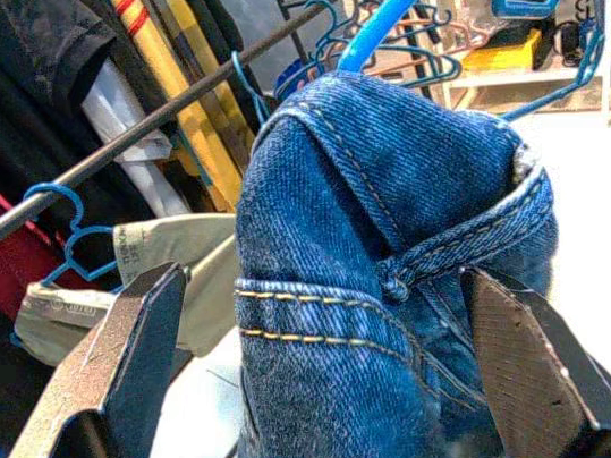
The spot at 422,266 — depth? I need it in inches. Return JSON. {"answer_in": 4.4}
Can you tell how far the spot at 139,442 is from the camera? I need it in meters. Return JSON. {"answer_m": 0.074}
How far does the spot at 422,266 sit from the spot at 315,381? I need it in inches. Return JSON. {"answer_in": 1.5}
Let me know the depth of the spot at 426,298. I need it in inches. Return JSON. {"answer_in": 4.5}
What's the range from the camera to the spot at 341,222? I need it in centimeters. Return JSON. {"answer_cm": 10.5}
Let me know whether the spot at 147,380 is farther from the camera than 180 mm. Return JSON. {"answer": false}
